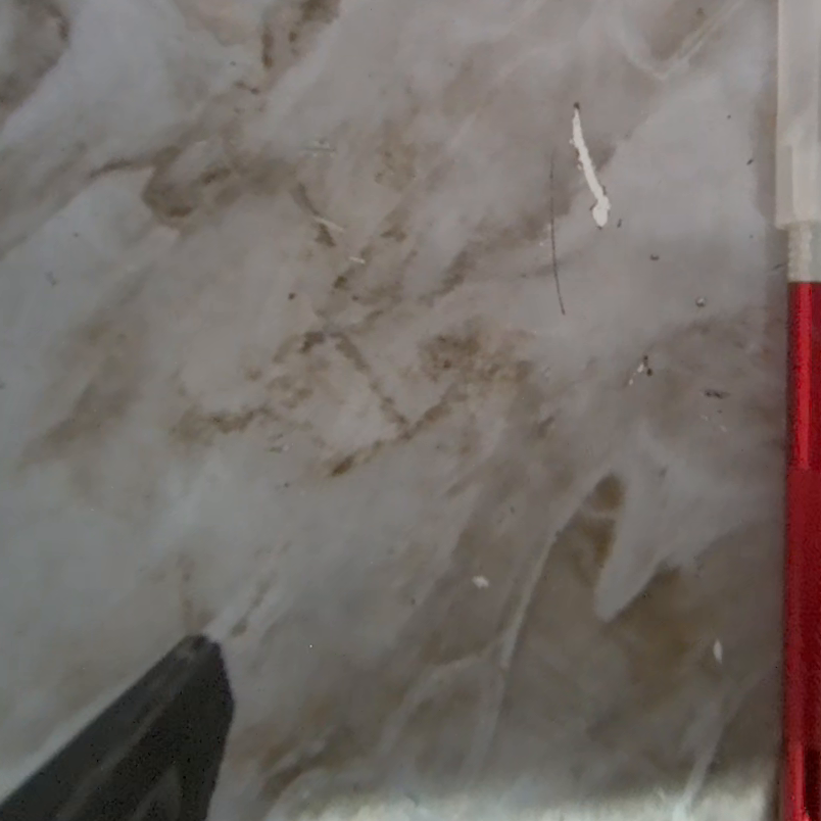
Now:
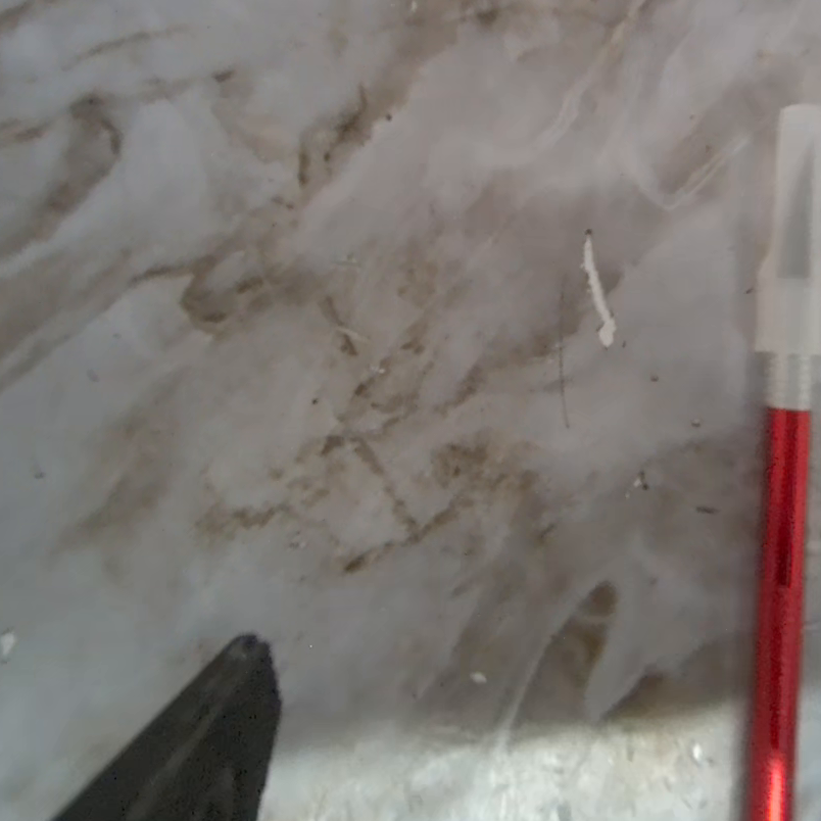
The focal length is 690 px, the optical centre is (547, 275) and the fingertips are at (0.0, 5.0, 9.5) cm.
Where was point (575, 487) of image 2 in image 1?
[574, 376]
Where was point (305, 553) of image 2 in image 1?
[289, 458]
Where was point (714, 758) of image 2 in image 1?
[736, 654]
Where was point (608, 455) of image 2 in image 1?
[608, 341]
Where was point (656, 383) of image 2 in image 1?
[656, 262]
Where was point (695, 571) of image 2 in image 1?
[707, 459]
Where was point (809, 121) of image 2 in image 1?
out of view
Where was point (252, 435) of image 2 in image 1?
[226, 335]
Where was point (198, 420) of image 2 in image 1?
[167, 321]
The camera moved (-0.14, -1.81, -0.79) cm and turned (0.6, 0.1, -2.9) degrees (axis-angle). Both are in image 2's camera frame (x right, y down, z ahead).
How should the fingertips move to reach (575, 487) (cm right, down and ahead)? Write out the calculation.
Same point in image 1: (574, 376)
Lens distortion: small
With the camera's turn undone = (574, 376) rotated by (-0.6, -0.1, 2.9) degrees = (568, 385)
Shift in y = 385 - 487 = -102 px
Pixels from centre = 385 - 275 = 110 px
Depth = (focal length * move down - pixels from centre * move ahead) / shift = (690 * (-1.81) - 110 * (-0.79)) / (-102) = (-1248.9 - (-86.9)) / (-102) = -1162 / (-102) = 11.4 cm
Right of the camera ~ 0.5 cm
Down from the camera ~ 3.3 cm
Offset = (right, down, depth) - fingertips = (0.5, 3.3, 11.4) - (0.0, 5.0, 9.5) = (0.5, -1.7, 1.9) cm
Between the fingers? no
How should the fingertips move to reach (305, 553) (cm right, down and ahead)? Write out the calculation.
Same point in image 1: (289, 458)
Lens distortion: small
With the camera's turn undone = (289, 458) rotated by (-0.6, -0.1, 2.9) degrees = (278, 452)
Shift in y = 452 - 553 = -101 px
Pixels from centre = 452 - 275 = 177 px
Depth = (focal length * move down - pixels from centre * move ahead) / shift = (690 * (-1.81) - 177 * (-0.79)) / (-101) = (-1248.9 - (-139.83)) / (-101) = -1109.07 / (-101) = 11.0 cm
Right of the camera ~ -3.9 cm
Down from the camera ~ 4.1 cm
Offset = (right, down, depth) - fingertips = (-3.9, 4.1, 11.0) - (0.0, 5.0, 9.5) = (-3.9, -0.9, 1.5) cm
Between the fingers? no
